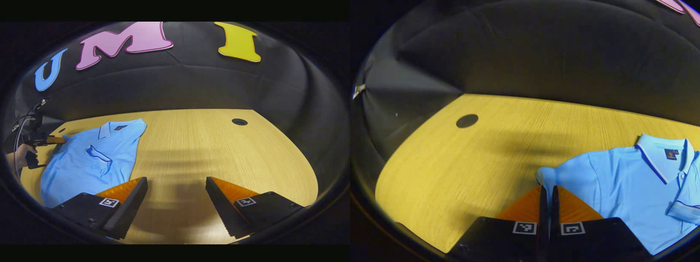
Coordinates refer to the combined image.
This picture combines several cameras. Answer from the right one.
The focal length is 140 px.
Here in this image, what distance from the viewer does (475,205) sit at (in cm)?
14.4

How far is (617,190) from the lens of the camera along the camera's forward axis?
0.13 m

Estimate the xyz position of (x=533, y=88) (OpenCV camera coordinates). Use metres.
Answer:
(0.015, -0.104, 0.289)

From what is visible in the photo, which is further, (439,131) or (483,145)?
(439,131)

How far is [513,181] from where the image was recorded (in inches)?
6.80

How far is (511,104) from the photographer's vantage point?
30.8cm

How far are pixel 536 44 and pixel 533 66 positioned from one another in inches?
2.05

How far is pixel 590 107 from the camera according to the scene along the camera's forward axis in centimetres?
28.6

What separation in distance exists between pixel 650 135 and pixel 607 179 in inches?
6.80

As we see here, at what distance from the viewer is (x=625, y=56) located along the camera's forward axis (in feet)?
0.49

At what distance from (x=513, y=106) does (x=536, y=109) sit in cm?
5.4

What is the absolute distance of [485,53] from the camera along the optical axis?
226 millimetres

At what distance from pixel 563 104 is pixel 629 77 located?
16.2 centimetres

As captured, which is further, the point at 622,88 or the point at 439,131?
the point at 439,131

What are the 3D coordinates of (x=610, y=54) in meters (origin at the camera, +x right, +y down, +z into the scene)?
(0.132, -0.146, 0.159)

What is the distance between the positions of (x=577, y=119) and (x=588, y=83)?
3.39 inches

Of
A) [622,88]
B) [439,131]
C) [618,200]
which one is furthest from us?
[439,131]

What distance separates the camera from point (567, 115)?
271 mm

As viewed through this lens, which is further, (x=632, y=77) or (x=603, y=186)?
(x=632, y=77)

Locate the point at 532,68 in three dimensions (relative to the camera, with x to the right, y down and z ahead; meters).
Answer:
(0.009, -0.134, 0.238)

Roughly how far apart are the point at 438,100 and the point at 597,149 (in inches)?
17.50

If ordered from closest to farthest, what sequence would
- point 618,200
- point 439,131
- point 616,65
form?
1. point 618,200
2. point 616,65
3. point 439,131

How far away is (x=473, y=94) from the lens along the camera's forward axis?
36.3 centimetres
